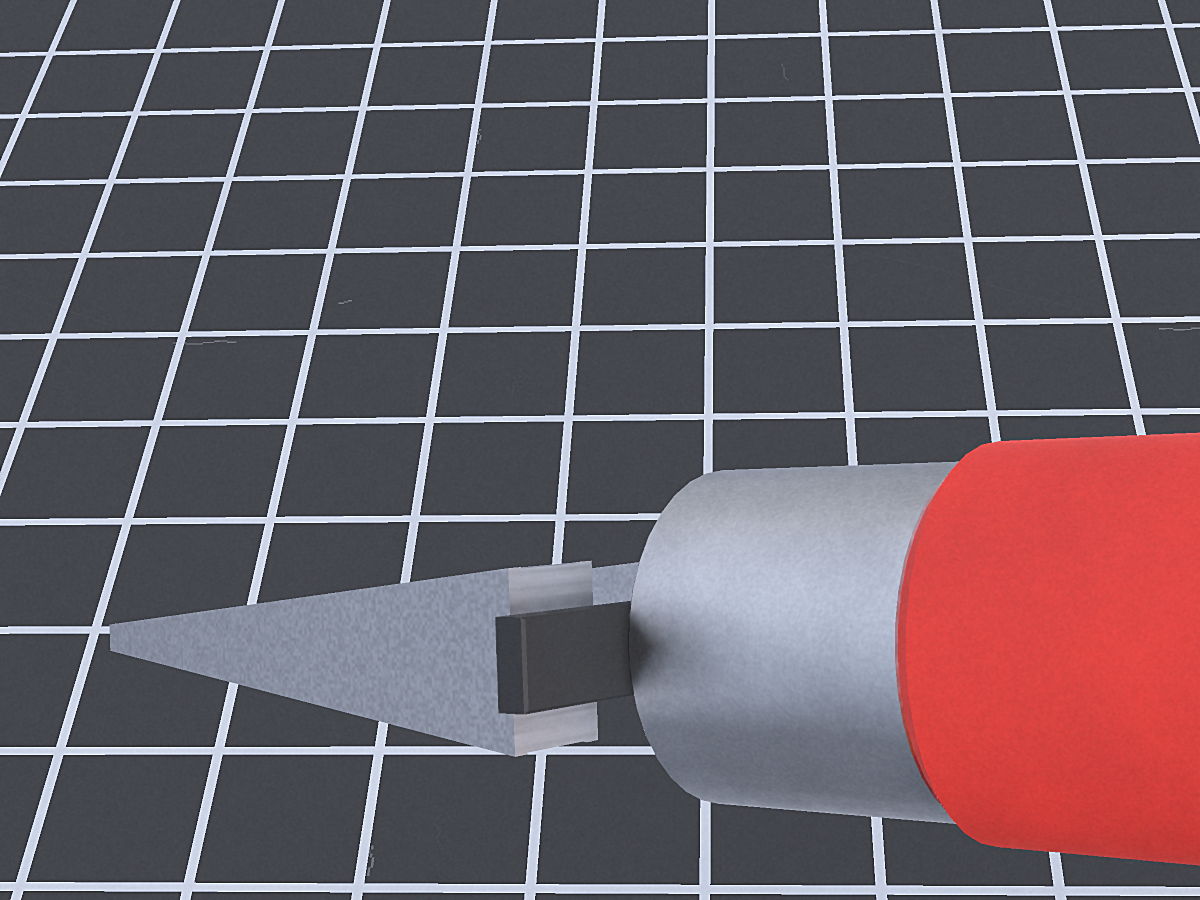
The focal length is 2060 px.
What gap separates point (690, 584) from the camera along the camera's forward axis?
32.1 cm

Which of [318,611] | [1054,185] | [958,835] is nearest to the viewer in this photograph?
[318,611]

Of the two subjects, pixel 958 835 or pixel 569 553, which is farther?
pixel 569 553

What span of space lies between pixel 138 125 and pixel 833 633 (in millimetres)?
696

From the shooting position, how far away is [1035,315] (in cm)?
80.0

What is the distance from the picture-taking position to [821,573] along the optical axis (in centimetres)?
30.7

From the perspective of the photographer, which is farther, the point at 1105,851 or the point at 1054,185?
the point at 1054,185

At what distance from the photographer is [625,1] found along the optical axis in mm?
986

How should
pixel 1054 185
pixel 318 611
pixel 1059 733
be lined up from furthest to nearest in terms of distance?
pixel 1054 185
pixel 318 611
pixel 1059 733

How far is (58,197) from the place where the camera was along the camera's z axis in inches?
35.19

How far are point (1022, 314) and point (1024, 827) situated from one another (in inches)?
20.78

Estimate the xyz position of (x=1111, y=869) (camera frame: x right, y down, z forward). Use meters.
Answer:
(0.152, 0.125, 0.613)

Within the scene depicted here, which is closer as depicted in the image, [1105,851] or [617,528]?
[1105,851]

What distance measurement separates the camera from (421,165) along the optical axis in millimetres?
896

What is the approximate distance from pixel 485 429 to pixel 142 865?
0.22 metres

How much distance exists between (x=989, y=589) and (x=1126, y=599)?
2.0cm

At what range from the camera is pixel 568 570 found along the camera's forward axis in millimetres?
325

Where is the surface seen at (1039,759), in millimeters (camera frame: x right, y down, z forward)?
(60, 43, 283)

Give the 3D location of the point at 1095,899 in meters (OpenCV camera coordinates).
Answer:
(0.146, 0.132, 0.605)

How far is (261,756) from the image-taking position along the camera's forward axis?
2.171 feet

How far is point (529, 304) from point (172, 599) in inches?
7.69

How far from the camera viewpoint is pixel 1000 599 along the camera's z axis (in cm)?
28.4

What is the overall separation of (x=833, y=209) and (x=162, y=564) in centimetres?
31.6
